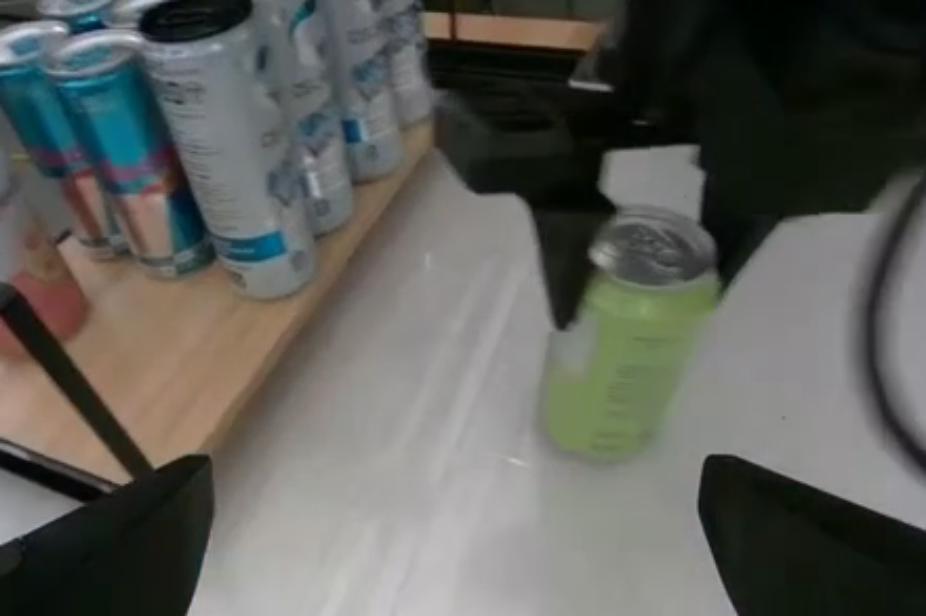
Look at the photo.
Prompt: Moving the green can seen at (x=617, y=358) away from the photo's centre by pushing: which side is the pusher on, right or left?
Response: left

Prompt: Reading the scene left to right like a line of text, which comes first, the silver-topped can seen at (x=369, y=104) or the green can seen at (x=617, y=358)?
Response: the silver-topped can

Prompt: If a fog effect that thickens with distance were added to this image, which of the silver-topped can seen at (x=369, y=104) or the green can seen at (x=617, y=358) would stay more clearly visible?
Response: the green can

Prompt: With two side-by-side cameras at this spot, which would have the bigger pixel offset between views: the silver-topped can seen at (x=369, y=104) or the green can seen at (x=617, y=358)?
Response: the green can

